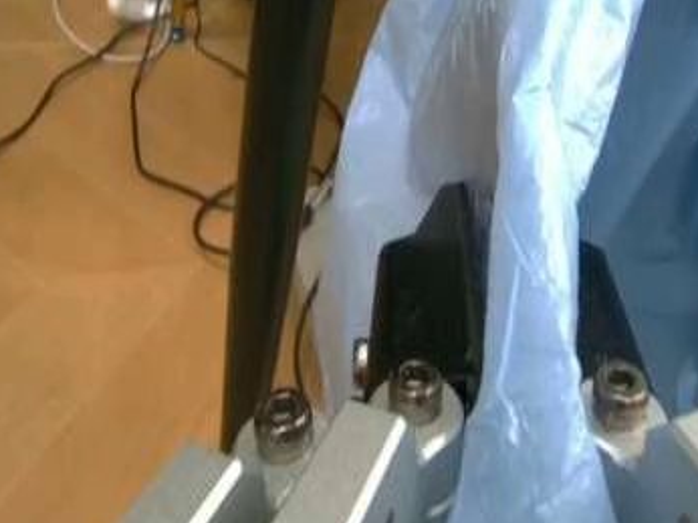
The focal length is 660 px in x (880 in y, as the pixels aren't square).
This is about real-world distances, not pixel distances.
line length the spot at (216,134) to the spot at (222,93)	7.9 centimetres
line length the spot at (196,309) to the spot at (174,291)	3.7 centimetres
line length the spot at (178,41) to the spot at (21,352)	51.0 centimetres
